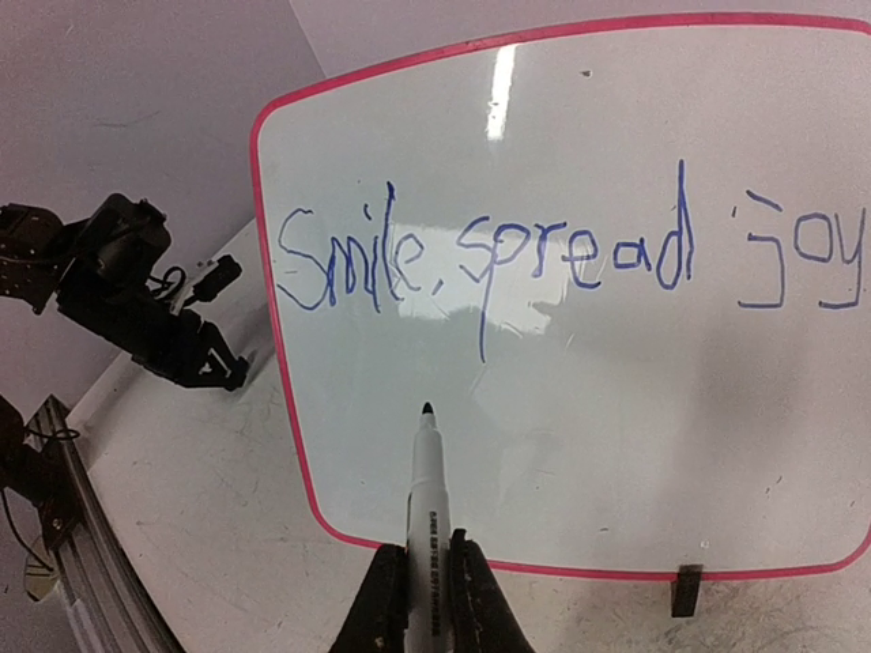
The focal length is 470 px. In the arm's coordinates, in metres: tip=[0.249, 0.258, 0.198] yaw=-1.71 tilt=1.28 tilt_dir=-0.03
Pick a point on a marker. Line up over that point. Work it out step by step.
Marker: at (428, 635)
Where the gripper would land: (436, 562)
Offset right in the image ~ 0.004 m
Offset up in the image ~ -0.019 m
Image right, in the arm's axes = (cos(yaw), sin(yaw)) = (cos(-1.71), sin(-1.71)) = (-0.139, -0.990)
Image up, in the arm's axes = (-sin(yaw), cos(yaw)) = (0.990, -0.139)
Move = offset right * image right + offset up * image up = 0.004 * (-0.139, -0.990) + (-0.019) * (0.990, -0.139) = (-0.019, -0.001) m
New position = tip + move = (0.249, 0.258) + (-0.019, -0.001) = (0.230, 0.257) m
Length of the move = sqrt((-0.019)**2 + (-0.001)**2) = 0.019 m
Lined up before the move (within 0.02 m)? 0.019 < 0.02, so yes
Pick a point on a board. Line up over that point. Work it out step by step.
Board: at (581, 237)
Where the gripper would land: (436, 562)
Offset right in the image ~ 0.059 m
Offset up in the image ~ 0.121 m
Image right, in the arm's axes = (cos(yaw), sin(yaw)) = (cos(-1.71), sin(-1.71)) = (-0.139, -0.990)
Image up, in the arm's axes = (-sin(yaw), cos(yaw)) = (0.990, -0.139)
Move = offset right * image right + offset up * image up = 0.059 * (-0.139, -0.990) + 0.121 * (0.990, -0.139) = (0.112, -0.075) m
New position = tip + move = (0.249, 0.258) + (0.112, -0.075) = (0.361, 0.183) m
Length of the move = sqrt(0.112**2 + (-0.075)**2) = 0.135 m
Lined up before the move (within 0.02 m)? 0.135 >= 0.02, so no
